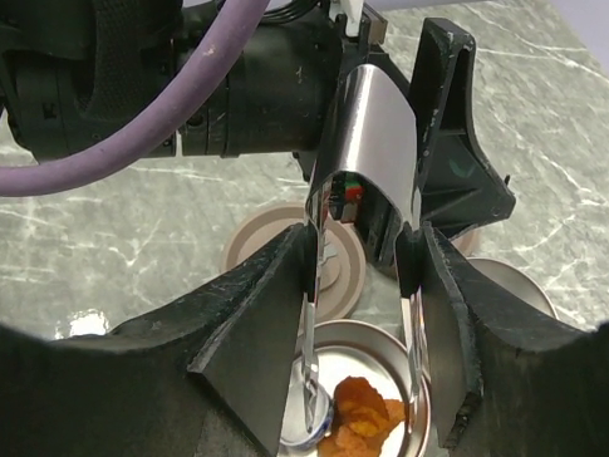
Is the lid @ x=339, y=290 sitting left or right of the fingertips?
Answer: Left
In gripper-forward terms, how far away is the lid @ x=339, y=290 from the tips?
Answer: 3.9 in
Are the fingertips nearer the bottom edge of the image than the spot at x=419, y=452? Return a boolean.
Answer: False
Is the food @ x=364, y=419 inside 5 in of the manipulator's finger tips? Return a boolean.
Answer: False
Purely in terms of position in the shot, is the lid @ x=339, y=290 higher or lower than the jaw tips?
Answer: Lower
